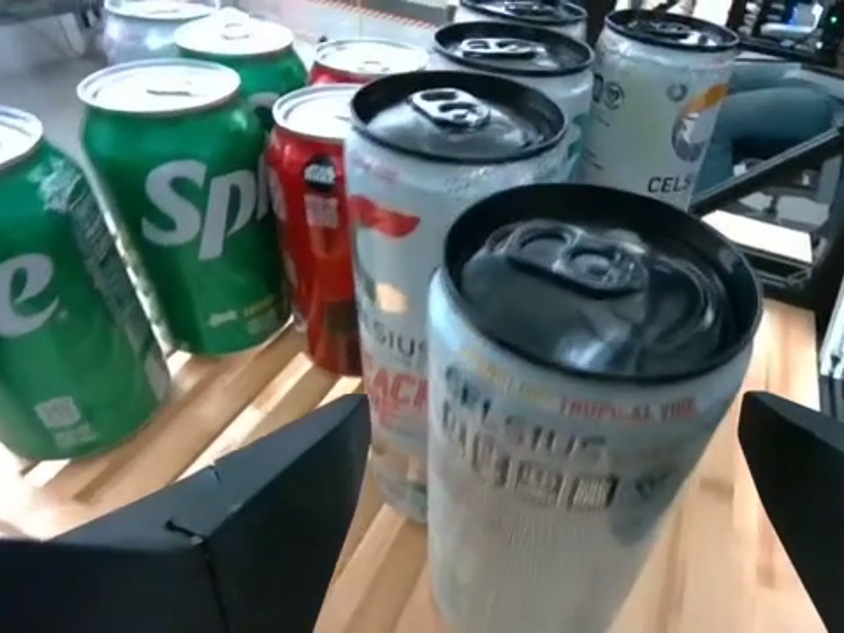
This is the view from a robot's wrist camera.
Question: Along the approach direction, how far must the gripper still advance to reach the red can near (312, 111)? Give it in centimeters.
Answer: About 13.6 centimeters along the axis.

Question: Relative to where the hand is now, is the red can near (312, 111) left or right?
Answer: Left, I think.

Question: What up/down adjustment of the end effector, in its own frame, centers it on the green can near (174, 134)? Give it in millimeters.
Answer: It's 49 millimeters up in the gripper's frame.

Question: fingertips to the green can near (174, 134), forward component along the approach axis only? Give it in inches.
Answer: That'd be 4.6 inches.

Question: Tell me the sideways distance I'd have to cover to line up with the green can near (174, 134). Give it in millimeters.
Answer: Just about 131 millimeters to the left.

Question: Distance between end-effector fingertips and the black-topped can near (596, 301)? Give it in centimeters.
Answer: Looks like 2.6 centimeters.

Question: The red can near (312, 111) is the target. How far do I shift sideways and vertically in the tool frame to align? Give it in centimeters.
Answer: It's 8.6 centimeters to the left and 5.7 centimeters up.

